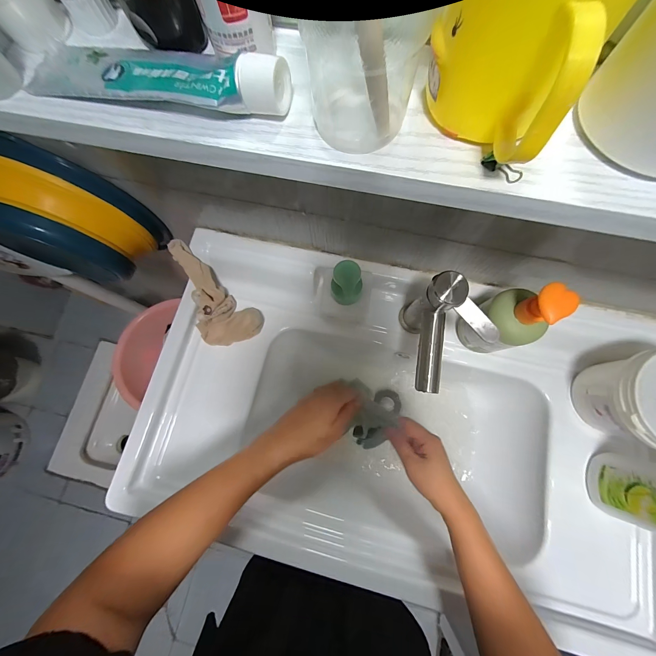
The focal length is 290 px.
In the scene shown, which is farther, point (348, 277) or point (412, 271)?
point (412, 271)

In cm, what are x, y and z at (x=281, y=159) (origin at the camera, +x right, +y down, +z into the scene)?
(-2.7, -9.6, 16.4)

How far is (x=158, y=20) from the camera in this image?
0.562 feet

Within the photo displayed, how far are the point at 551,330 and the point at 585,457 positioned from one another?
0.197 metres

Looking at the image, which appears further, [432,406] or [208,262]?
[432,406]

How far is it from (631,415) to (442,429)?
0.278 metres

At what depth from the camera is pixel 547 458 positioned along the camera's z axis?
0.449 meters

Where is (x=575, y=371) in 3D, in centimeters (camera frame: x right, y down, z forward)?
(39.5, 7.0, 46.0)

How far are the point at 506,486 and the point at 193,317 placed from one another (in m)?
0.598

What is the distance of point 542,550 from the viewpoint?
0.415 m

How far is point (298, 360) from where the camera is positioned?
549 millimetres

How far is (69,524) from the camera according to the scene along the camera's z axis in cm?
130.6

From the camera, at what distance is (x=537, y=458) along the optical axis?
45.9 centimetres

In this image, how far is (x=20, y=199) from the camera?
0.396m

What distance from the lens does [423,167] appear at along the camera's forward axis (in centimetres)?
15.7

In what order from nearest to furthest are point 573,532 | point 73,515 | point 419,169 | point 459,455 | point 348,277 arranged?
point 419,169 → point 348,277 → point 573,532 → point 459,455 → point 73,515

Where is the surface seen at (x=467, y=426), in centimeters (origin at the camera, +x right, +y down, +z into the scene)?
(26.6, 18.7, 54.8)

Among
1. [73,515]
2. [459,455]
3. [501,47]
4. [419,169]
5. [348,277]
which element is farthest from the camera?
[73,515]

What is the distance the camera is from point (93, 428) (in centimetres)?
127.3

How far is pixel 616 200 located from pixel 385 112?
4.97 inches

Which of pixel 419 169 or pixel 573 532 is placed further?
pixel 573 532

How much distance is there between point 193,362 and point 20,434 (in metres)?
1.212

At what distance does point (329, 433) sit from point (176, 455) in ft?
0.965
